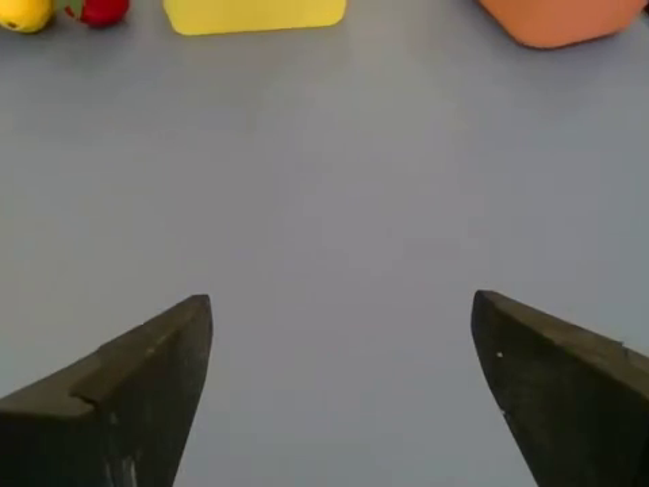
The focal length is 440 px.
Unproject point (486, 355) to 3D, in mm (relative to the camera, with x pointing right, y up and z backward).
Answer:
(36, -25, -101)

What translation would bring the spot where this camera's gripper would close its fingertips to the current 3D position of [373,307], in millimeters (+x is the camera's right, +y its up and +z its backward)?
(27, -22, -164)

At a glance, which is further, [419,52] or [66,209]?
[419,52]

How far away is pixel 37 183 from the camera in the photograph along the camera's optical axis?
1.023 ft

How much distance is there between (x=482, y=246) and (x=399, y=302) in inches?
2.92

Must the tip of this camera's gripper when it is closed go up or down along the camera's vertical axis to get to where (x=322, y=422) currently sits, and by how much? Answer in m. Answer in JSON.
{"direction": "down", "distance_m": 0.077}

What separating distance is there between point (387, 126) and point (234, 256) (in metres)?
0.17

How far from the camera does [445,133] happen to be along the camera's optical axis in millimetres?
364

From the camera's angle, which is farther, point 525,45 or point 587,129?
point 525,45

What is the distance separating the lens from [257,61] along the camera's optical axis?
406mm

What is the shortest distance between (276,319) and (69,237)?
155 mm

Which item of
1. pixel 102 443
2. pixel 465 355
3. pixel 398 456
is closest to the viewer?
pixel 102 443

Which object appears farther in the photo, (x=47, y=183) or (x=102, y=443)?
(x=47, y=183)

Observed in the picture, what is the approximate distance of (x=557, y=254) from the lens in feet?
1.00

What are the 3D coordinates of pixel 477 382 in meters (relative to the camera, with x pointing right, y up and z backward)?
(0.085, -0.078, -0.252)

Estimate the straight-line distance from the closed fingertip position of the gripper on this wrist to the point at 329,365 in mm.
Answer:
151

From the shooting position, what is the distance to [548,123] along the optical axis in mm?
378

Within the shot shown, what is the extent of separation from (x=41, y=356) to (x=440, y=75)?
38.4 cm

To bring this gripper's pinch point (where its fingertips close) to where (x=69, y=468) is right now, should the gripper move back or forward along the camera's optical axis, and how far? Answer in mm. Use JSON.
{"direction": "back", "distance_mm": 56}

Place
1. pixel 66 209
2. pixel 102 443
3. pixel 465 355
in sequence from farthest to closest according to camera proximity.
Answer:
pixel 66 209 → pixel 465 355 → pixel 102 443

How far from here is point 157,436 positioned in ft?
0.25

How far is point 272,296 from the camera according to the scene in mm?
273

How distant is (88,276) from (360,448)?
0.638 feet

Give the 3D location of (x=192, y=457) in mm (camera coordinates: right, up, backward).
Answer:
(-67, -109, -220)

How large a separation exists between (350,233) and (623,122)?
26.5 cm

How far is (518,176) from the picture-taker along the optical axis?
34.2cm

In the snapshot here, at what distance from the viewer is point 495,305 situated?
98mm
